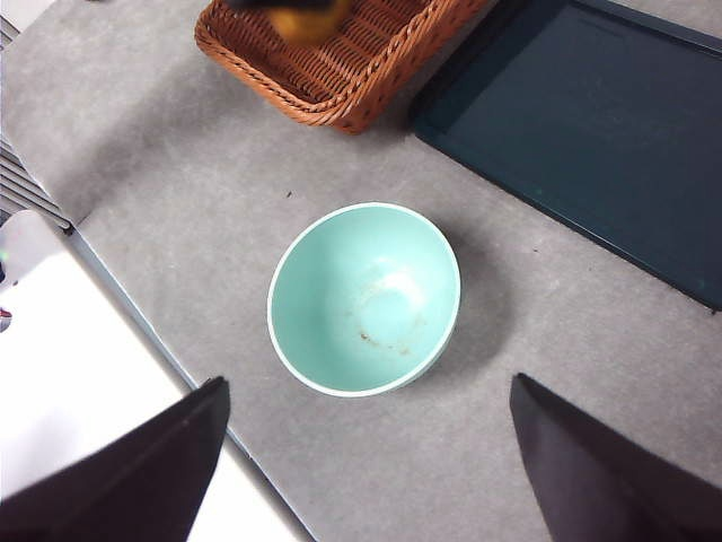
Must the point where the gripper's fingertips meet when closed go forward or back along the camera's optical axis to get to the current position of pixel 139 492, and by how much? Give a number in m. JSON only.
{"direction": "back", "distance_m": 0.040}

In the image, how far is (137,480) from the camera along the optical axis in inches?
3.24

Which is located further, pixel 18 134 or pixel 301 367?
pixel 18 134

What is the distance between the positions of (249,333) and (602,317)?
0.240 meters

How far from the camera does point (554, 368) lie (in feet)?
0.992

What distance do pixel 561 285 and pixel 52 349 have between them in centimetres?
40.5

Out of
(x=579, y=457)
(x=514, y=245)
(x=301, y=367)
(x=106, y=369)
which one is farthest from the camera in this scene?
(x=106, y=369)

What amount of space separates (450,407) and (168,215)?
0.293 meters

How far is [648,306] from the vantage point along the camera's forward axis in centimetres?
29.9

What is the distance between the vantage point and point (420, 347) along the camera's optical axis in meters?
0.326

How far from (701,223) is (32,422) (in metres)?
0.500

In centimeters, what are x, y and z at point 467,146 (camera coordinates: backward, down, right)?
(-37.3, -9.0, 7.1)

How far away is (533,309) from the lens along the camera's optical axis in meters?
0.319

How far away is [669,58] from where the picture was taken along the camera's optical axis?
34.8 cm

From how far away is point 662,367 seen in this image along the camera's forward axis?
285mm

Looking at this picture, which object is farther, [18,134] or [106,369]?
[18,134]

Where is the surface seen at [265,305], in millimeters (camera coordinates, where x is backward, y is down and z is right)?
(-382, 27, -79)

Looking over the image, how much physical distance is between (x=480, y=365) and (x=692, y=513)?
9.90 inches

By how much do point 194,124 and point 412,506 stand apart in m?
0.377

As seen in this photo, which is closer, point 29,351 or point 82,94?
point 29,351

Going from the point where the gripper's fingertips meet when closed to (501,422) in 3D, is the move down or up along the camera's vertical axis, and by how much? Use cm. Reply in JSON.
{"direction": "down", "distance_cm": 6.1}

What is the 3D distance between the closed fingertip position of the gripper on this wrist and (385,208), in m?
0.207

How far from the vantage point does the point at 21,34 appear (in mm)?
639

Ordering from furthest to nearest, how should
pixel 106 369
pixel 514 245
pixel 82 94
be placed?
pixel 82 94
pixel 106 369
pixel 514 245

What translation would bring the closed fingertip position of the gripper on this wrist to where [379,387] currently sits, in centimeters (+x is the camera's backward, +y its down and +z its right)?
(-15.8, 3.6, 0.4)

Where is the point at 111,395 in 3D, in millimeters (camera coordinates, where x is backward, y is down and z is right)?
(-393, 97, -199)

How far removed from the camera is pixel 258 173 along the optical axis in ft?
1.414
